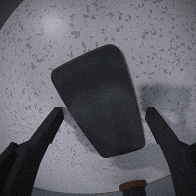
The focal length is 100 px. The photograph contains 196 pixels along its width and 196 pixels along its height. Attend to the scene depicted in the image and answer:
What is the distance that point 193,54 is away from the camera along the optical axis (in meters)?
0.08

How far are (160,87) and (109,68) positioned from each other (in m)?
0.06

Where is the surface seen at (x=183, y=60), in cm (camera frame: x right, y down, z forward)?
(9.7, -4.3, 8.1)

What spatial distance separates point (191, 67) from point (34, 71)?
184 millimetres

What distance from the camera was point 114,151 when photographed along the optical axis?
133 mm

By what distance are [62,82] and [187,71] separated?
0.14m

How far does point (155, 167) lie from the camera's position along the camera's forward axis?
0.18m

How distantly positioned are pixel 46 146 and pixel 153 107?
0.11m

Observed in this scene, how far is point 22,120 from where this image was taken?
13.1 centimetres

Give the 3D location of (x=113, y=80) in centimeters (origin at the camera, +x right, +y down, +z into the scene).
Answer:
(1.4, -1.6, 8.9)

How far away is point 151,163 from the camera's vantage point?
0.553 feet

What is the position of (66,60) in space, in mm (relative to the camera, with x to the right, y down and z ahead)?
(-31, -36, 91)

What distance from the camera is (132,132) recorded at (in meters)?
0.12

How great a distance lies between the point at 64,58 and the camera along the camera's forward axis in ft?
0.30

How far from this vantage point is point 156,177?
0.22 m

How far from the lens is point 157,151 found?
0.485ft

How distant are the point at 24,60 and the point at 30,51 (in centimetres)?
1.4
